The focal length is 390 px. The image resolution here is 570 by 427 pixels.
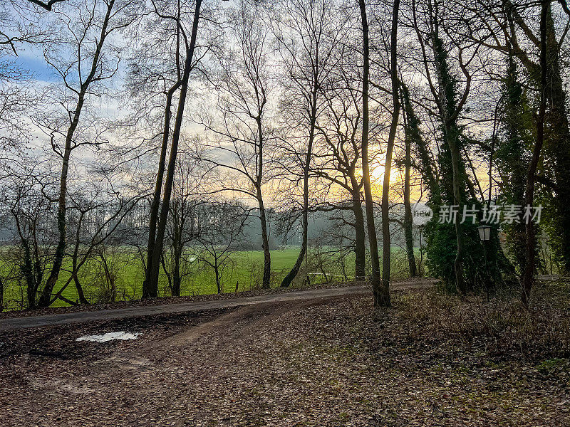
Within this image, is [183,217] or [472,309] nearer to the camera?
[472,309]

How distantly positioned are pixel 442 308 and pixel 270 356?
15.8 ft

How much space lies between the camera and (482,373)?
5.67 metres

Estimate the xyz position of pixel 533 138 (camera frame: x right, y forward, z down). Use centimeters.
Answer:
(892, 1414, -270)

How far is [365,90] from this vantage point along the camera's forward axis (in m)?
10.6

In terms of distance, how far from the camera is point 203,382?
5.94 meters

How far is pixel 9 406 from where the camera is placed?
199 inches

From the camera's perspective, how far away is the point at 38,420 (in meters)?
4.68

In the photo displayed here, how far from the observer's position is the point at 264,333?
883cm

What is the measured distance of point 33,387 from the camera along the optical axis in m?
5.73

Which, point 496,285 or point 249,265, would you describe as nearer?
point 496,285

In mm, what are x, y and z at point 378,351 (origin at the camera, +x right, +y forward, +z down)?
(1670, 7020, 2470)

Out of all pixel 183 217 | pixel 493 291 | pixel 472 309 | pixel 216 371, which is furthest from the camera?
pixel 183 217

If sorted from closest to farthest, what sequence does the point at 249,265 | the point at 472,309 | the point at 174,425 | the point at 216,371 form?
1. the point at 174,425
2. the point at 216,371
3. the point at 472,309
4. the point at 249,265

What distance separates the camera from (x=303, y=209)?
740 inches

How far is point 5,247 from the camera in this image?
1220cm

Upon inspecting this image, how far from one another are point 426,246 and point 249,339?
754cm

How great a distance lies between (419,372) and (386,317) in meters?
3.48

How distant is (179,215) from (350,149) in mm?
9292

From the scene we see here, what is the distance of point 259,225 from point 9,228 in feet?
33.7

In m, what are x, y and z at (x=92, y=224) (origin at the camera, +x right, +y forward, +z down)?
(-7.17, 14.66, 0.41)

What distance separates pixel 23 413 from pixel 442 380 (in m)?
5.49
